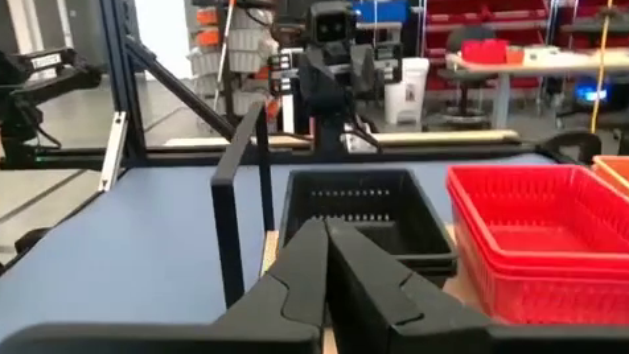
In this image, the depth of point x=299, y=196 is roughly 398 millimeters.
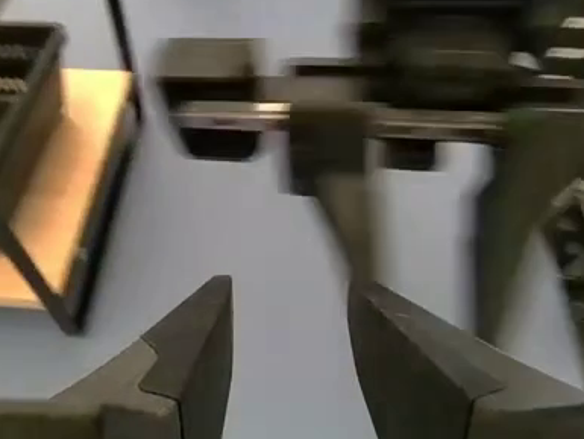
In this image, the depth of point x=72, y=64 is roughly 440 millimeters.
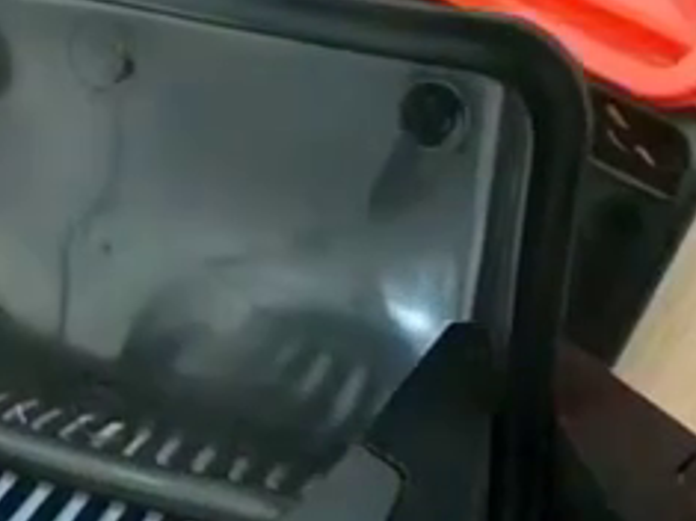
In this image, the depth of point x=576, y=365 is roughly 91 millimeters.
